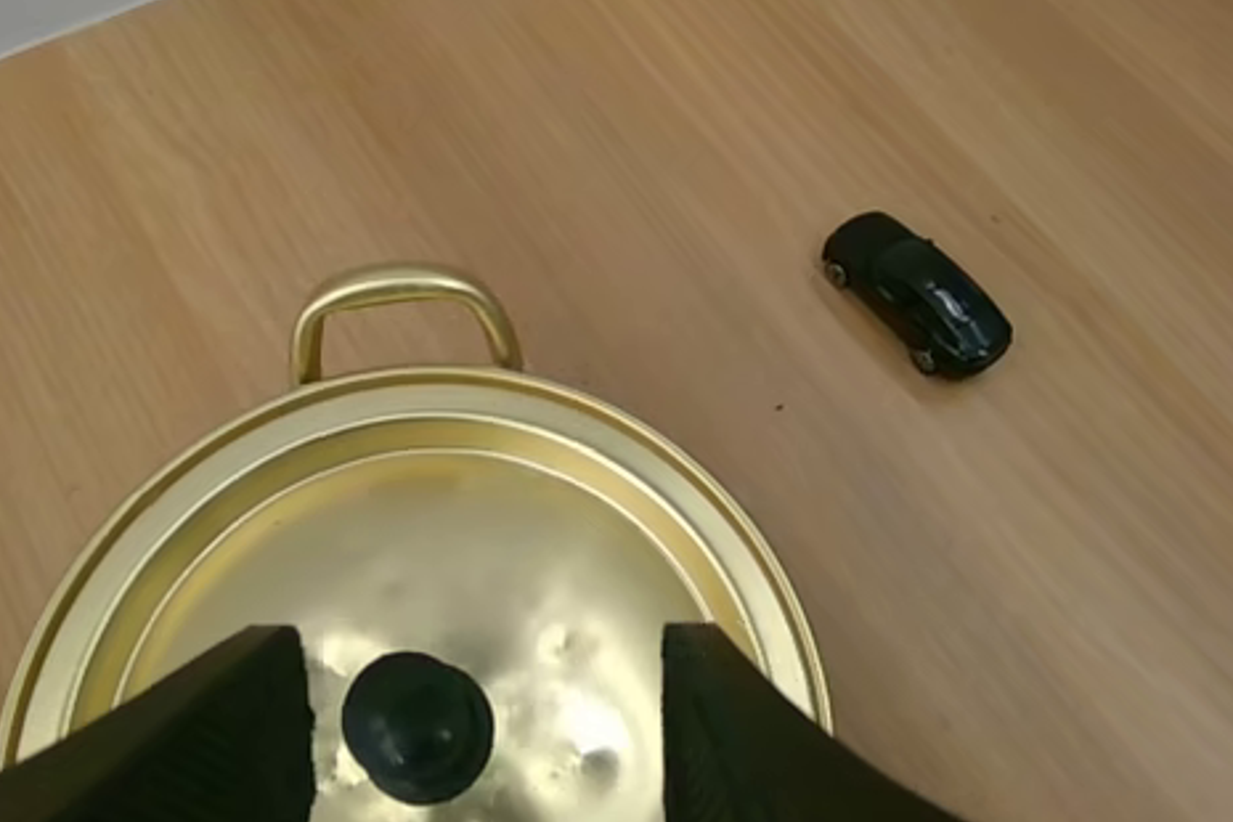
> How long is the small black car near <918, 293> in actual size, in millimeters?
roughly 66 mm
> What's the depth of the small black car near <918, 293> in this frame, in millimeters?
roughly 325 mm
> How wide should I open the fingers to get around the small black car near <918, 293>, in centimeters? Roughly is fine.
roughly 3 cm
